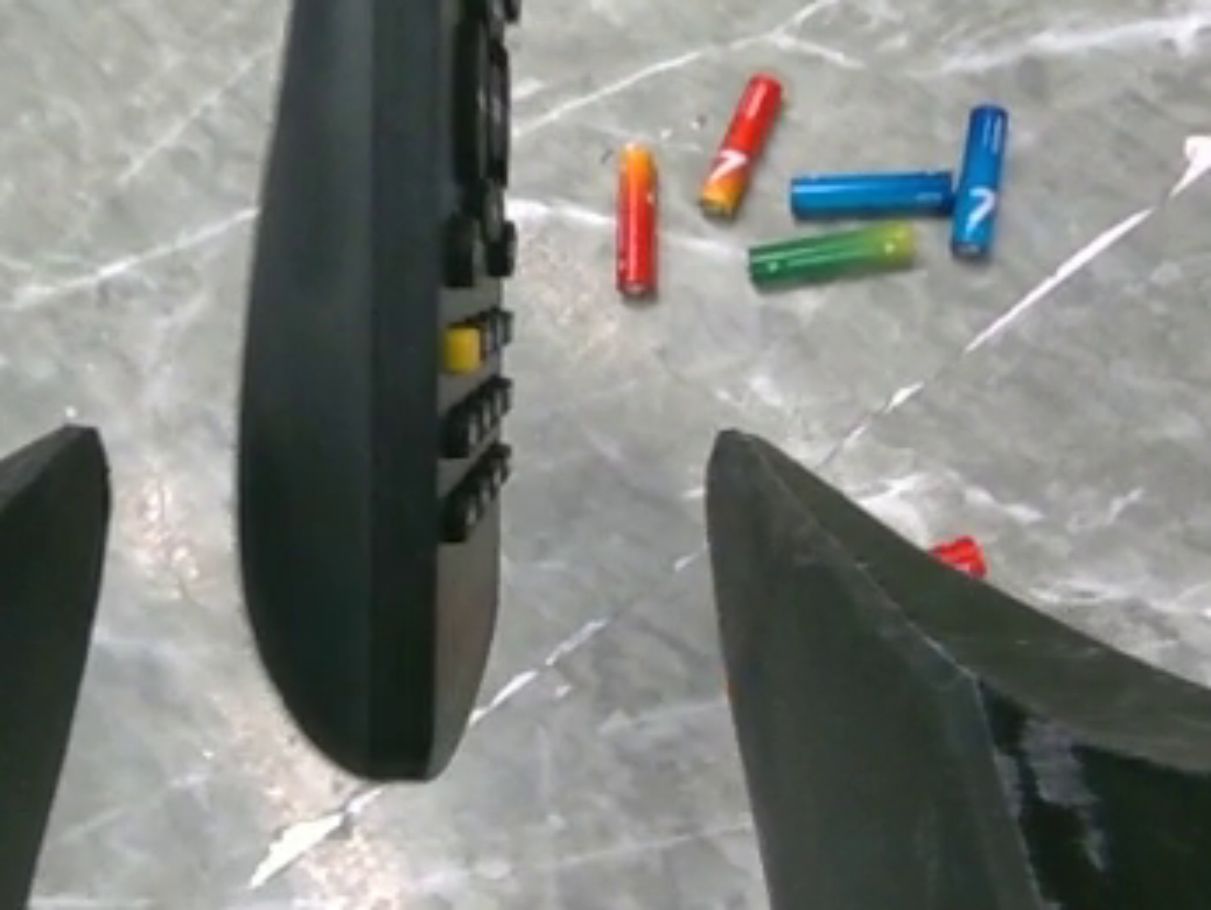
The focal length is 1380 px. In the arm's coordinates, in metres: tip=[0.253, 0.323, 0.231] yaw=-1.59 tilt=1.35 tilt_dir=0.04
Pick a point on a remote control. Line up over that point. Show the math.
Remote control: at (372, 460)
Where the gripper would land: (400, 467)
Gap right in the image ≈ 0.006 m, ignoring height (the point only appears left of the landing spot because of the viewpoint)
Gap up in the image ≈ -0.010 m
Image right, in the arm's axes = (cos(yaw), sin(yaw)) = (cos(-1.59), sin(-1.59)) = (-0.019, -1.000)
Image up, in the arm's axes = (-sin(yaw), cos(yaw)) = (1.000, -0.019)
Move = gap right × image right + gap up × image up = 0.006 × (-0.019, -1.000) + (-0.010) × (1.000, -0.019) = (-0.010, -0.006) m
New position = tip + move = (0.253, 0.323) + (-0.010, -0.006) = (0.243, 0.317) m
Distance to move = √((-0.010)² + (-0.006)²) = 0.012 m
Already lined up (within 0.02 m)? 0.012 < 0.02, so yes
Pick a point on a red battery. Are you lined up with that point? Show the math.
Red battery: at (761, 103)
Where the gripper would land: (400, 467)
Gap right in the image ≈ 0.040 m
Gap up in the image ≈ 0.178 m
Image right, in the arm's axes = (cos(yaw), sin(yaw)) = (cos(-1.59), sin(-1.59)) = (-0.019, -1.000)
Image up, in the arm's axes = (-sin(yaw), cos(yaw)) = (1.000, -0.019)
Move = gap right × image right + gap up × image up = 0.040 × (-0.019, -1.000) + 0.178 × (1.000, -0.019) = (0.177, -0.043) m
New position = tip + move = (0.253, 0.323) + (0.177, -0.043) = (0.430, 0.280) m
Distance to move = √(0.177² + (-0.043)²) = 0.182 m
Lined up (within 0.02 m)? 0.182 ≥ 0.02, so no
